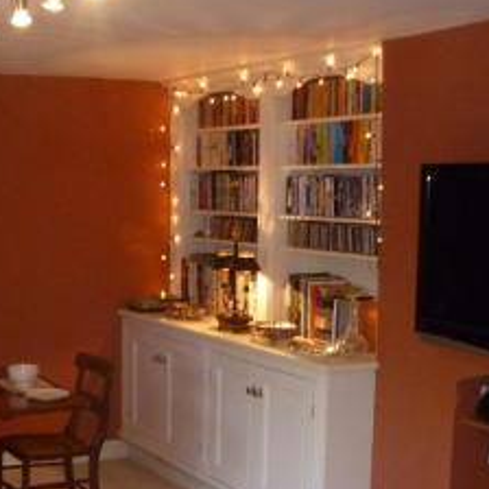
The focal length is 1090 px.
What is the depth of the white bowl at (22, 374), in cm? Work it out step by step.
Opposite edges: (6, 374), (39, 374)
Physical size ≈ 14.6 cm
Size in pixels = 39 − 6 = 33 px
Distance = focal length × physical size / size in pixels = 1090 × 14.6 / 33 = 482.2 cm
